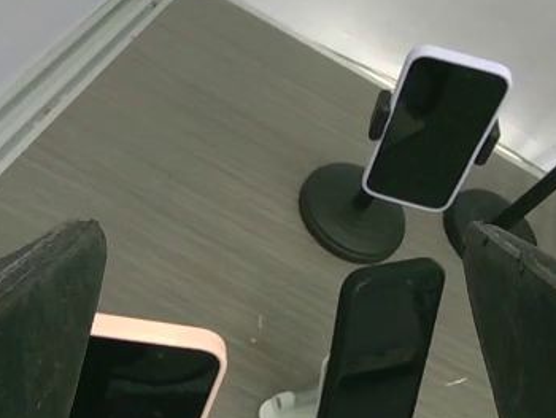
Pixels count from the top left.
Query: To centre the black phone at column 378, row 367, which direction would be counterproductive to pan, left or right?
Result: left
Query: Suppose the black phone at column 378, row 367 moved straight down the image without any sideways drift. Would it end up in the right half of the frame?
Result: yes
